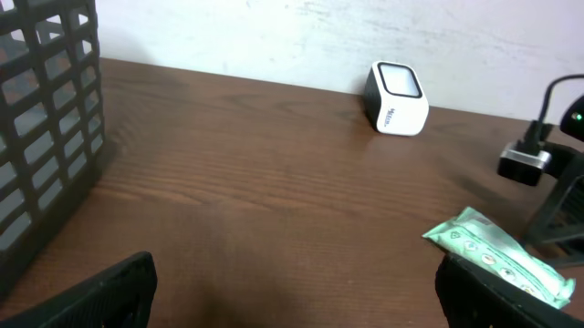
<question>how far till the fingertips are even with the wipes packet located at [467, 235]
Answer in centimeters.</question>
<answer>Approximately 17.7 centimeters.</answer>
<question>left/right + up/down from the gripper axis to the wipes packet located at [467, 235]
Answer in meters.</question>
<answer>Right 0.184 meters / down 0.132 meters.</answer>
